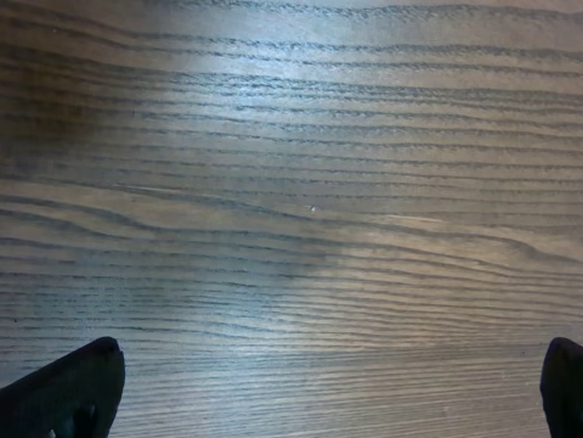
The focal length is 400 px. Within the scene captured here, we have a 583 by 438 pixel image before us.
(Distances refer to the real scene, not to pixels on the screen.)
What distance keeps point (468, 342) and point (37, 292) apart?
210 millimetres

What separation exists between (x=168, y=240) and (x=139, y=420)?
0.087 m

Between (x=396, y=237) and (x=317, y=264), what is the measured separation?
0.039 m

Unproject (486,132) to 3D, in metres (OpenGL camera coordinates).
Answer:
(0.089, 0.040, -0.172)

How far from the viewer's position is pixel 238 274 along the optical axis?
0.543 feet

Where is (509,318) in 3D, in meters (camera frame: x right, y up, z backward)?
(0.129, -0.058, -0.221)

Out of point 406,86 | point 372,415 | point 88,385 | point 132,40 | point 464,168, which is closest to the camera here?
point 88,385

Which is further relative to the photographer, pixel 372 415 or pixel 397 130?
pixel 372 415

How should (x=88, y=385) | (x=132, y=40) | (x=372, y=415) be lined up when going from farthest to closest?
1. (x=372, y=415)
2. (x=132, y=40)
3. (x=88, y=385)

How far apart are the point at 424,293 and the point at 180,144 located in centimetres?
13.6

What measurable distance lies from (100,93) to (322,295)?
0.384 feet

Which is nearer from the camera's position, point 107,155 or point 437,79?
point 107,155

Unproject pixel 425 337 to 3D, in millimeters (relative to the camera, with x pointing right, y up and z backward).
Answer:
(73, -64, -208)

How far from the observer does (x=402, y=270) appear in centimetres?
18.7

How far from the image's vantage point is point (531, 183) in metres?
0.190

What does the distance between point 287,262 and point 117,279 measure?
0.215 ft

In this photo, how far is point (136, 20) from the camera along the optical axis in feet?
0.413

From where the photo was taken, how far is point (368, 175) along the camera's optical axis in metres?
0.165

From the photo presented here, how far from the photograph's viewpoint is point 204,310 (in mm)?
167

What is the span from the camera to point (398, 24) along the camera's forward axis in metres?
0.146

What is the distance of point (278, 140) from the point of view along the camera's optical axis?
5.91 inches

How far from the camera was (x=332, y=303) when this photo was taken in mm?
183

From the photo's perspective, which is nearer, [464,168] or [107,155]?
[107,155]
